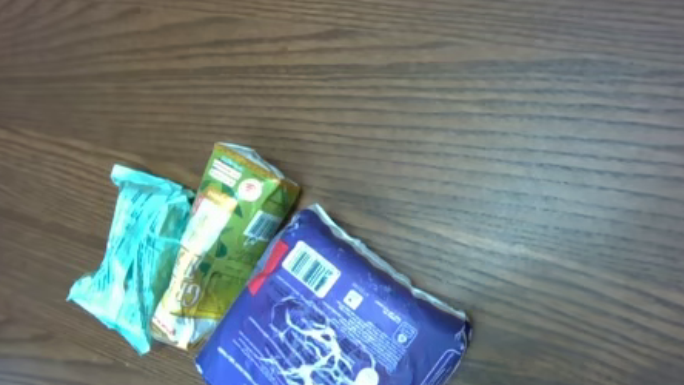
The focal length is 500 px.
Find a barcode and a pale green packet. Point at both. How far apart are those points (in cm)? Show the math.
Barcode: at (304, 264), depth ≈ 29.2 cm
Pale green packet: at (116, 293), depth ≈ 35.7 cm
Difference in the image plane ≈ 14.1 cm
Depth difference = 35.7 - 29.2 = 6.5 cm
Distance = sqrt(difference in the image plane^2 + depth difference^2) = sqrt(14.1^2 + 6.5^2) = 15.5 cm
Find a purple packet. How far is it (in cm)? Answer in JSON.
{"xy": [335, 348], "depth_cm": 27.9}
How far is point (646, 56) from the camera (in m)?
0.29
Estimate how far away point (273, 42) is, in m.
0.37
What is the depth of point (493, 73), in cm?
31.9
